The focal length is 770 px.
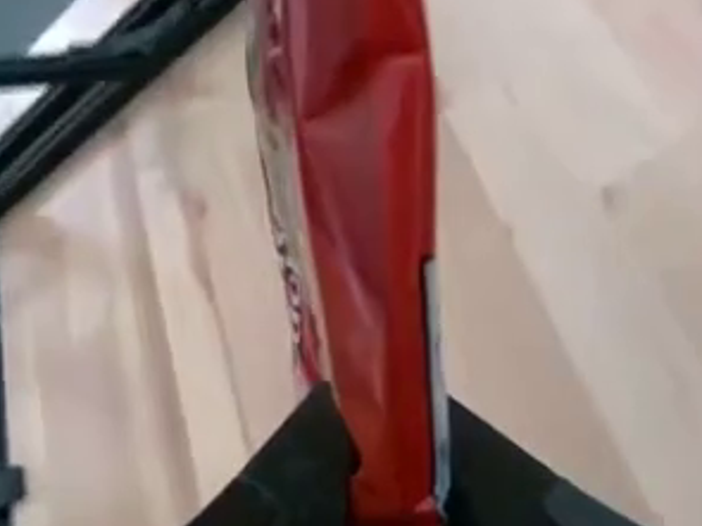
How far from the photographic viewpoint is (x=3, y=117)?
72.3 centimetres

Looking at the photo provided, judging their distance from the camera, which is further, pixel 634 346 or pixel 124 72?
pixel 124 72

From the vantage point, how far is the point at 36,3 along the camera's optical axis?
2.56 m

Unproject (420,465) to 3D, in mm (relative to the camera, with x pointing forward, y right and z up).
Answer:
(76, 7, -20)

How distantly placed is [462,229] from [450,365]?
73 millimetres

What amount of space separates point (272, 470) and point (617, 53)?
37.7 cm

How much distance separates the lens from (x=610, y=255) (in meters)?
0.37

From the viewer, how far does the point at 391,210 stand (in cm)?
7.6

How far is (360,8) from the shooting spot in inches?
2.99

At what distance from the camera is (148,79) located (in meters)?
0.63

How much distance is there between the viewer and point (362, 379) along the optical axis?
0.08 meters

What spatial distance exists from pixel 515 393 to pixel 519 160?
0.12m

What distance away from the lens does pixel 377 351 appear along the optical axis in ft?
0.25

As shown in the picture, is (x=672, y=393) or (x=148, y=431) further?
(x=148, y=431)

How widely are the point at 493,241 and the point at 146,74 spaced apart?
1.158 ft

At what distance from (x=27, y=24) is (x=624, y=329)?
264.8 cm

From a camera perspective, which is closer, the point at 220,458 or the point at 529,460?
the point at 529,460

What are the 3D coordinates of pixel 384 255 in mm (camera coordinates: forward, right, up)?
(76, 3, 1)

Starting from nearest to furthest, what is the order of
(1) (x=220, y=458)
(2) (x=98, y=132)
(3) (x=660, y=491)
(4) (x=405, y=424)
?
1. (4) (x=405, y=424)
2. (3) (x=660, y=491)
3. (1) (x=220, y=458)
4. (2) (x=98, y=132)

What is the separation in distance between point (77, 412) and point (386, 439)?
519 millimetres

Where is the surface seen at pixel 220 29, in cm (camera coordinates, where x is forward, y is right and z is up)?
(59.9, -10.4, 18.3)

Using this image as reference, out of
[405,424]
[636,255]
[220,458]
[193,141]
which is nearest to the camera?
[405,424]

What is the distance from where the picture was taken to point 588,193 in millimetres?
384
